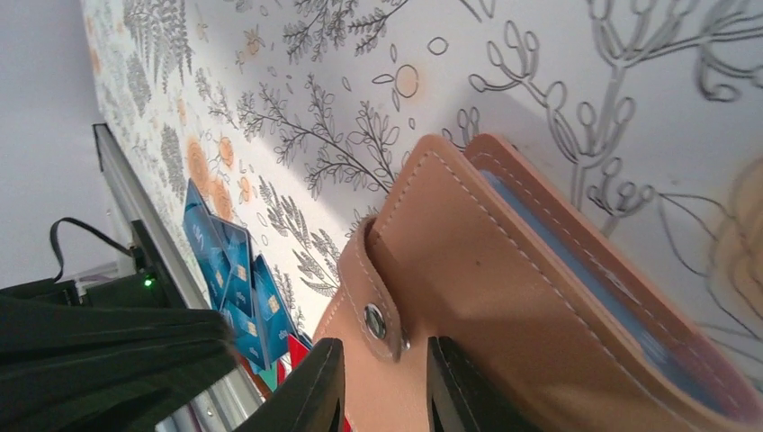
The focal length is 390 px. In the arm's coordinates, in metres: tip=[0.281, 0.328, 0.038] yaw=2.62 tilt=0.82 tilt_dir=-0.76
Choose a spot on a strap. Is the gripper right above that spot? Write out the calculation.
Strap: pixel (360, 297)
Going straight down, the gripper lands at: (400, 351)
Error right in the image ≈ -0.016 m
Error up in the image ≈ 0.009 m
Image right, in the arm's axes = (cos(yaw), sin(yaw)) = (cos(2.62), sin(2.62)) = (-0.867, 0.498)
Image up, in the arm's axes = (-sin(yaw), cos(yaw)) = (-0.498, -0.867)
Move = error right × image right + error up × image up = -0.016 × (-0.867, 0.498) + 0.009 × (-0.498, -0.867) = (0.009, -0.016) m
Goal = tip + move = (0.281, 0.328) + (0.009, -0.016) = (0.290, 0.312) m
Distance to move = √(0.009² + (-0.016)²) = 0.018 m
Lined up (within 0.02 m)? 0.018 < 0.02, so yes
